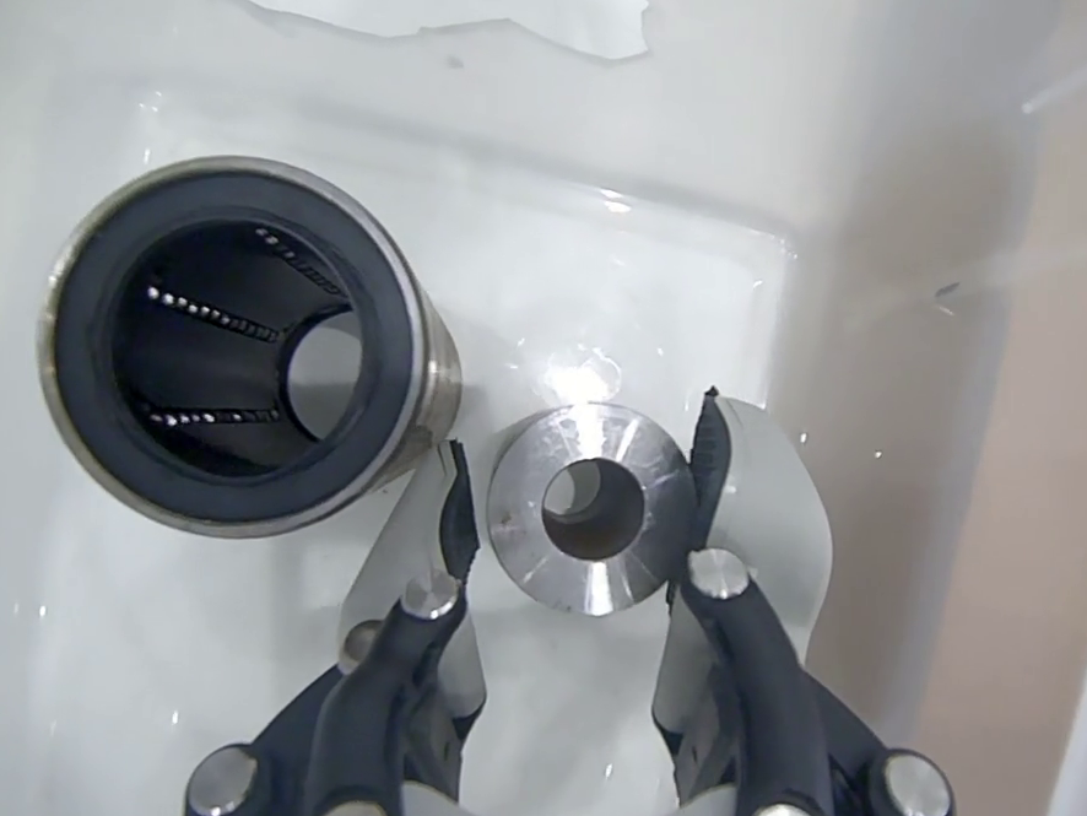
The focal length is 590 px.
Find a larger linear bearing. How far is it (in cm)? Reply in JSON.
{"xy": [421, 363], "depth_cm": 8.4}
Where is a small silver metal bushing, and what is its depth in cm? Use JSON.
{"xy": [645, 473], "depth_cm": 10.3}
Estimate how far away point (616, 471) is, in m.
0.105
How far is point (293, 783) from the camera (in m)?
0.071
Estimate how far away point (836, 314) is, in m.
0.145
